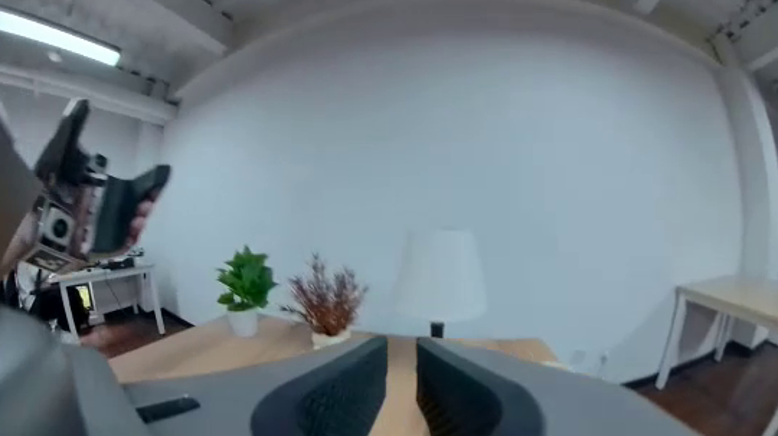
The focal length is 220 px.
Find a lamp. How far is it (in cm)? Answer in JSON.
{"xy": [440, 275], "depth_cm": 41.2}
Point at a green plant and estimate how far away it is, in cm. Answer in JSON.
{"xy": [245, 281], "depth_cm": 58.7}
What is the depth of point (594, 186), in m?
0.882
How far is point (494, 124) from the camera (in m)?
0.991
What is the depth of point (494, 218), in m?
1.004
